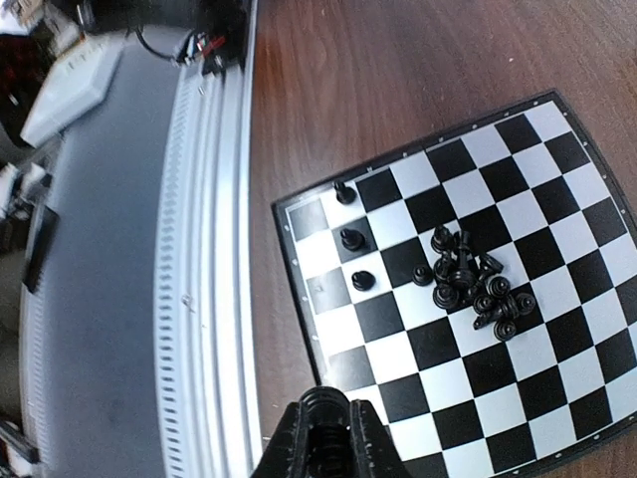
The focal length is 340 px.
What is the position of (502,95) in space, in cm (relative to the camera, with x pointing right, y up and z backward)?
(16.5, 13.0, -26.4)

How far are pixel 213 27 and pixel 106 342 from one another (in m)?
0.453

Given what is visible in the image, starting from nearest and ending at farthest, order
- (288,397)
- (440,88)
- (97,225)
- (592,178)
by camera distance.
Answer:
(592,178)
(288,397)
(440,88)
(97,225)

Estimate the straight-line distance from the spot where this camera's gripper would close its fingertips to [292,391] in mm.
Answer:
188

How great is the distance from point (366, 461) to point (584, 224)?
0.237 m

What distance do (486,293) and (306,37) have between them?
13.97 inches

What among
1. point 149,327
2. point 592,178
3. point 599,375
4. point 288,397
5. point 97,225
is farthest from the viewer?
point 97,225

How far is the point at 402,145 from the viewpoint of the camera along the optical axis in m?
0.270

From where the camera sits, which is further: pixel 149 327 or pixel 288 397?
pixel 149 327

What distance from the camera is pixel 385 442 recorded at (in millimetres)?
68

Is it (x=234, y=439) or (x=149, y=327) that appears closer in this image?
(x=234, y=439)

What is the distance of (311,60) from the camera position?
1.169 feet

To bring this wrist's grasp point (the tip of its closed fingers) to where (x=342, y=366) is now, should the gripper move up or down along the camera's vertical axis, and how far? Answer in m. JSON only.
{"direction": "down", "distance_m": 0.042}

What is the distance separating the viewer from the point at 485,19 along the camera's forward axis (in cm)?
29.2

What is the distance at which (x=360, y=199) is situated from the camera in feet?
0.885

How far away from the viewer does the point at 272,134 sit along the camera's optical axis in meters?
0.343

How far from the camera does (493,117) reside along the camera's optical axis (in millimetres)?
247

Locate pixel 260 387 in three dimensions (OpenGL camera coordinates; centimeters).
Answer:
(-5.6, -13.3, -27.3)

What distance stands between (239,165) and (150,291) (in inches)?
6.78

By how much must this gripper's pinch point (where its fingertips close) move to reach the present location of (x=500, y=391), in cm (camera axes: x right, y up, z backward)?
(11.9, -5.2, -10.2)

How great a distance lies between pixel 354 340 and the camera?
0.788ft

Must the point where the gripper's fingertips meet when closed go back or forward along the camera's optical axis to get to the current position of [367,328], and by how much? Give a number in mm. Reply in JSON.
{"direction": "forward", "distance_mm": 147}

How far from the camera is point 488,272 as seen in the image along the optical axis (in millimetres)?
208

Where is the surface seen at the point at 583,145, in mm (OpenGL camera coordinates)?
(211, 74, -212)

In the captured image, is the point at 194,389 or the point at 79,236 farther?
the point at 79,236

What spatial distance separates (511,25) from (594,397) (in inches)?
14.22

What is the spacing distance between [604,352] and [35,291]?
78.6 centimetres
